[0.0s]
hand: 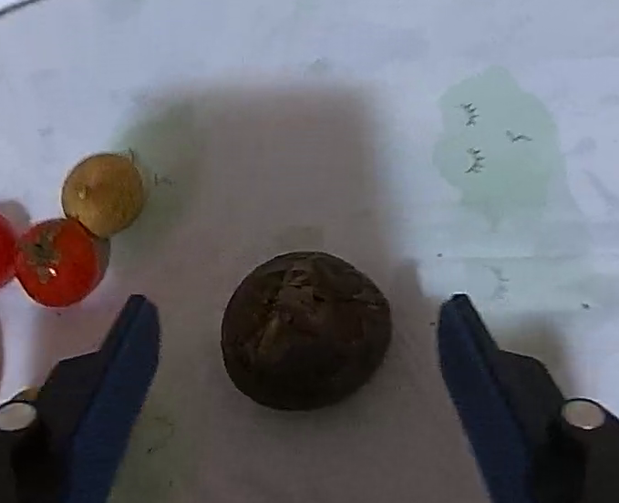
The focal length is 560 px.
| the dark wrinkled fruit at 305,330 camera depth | 127 millimeters. |
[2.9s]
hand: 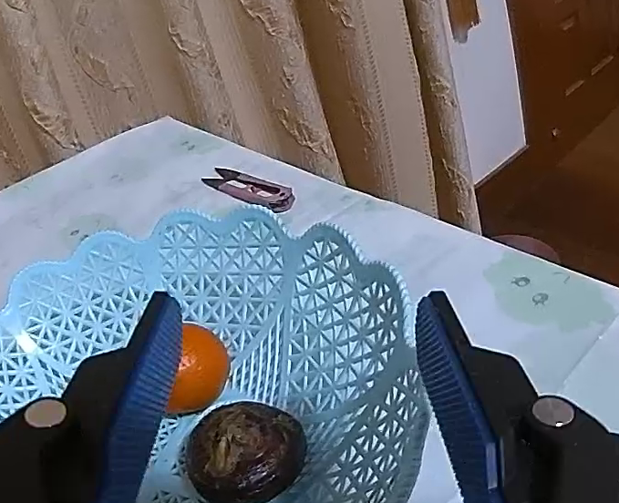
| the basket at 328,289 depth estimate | 213 millimeters. |
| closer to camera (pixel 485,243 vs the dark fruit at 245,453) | The dark fruit at 245,453. |
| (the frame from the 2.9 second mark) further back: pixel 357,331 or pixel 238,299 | Pixel 238,299. |
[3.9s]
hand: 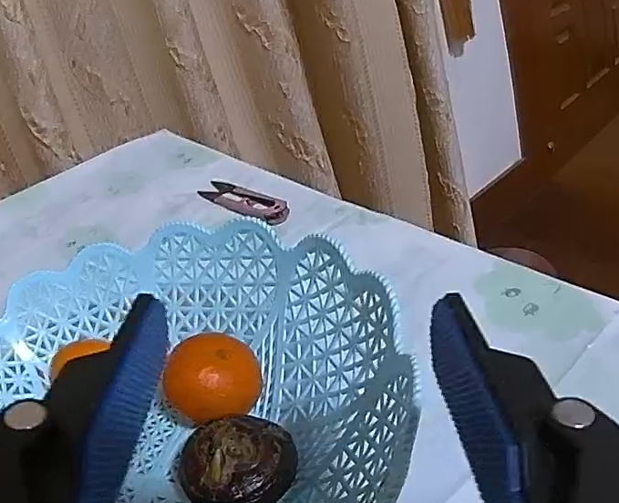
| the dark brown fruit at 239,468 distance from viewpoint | 173 millimeters. |
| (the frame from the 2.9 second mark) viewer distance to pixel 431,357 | 111 millimeters. |
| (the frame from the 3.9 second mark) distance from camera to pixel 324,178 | 935 millimeters. |
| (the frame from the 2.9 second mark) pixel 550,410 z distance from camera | 80 millimeters. |
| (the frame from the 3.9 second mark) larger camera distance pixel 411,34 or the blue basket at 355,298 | Pixel 411,34. |
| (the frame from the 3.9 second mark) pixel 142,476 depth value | 204 millimeters. |
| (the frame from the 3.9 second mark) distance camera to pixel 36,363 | 243 millimeters. |
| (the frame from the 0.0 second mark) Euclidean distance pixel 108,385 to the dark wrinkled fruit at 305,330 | 49 millimeters. |
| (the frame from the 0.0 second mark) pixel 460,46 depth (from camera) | 209 millimeters. |
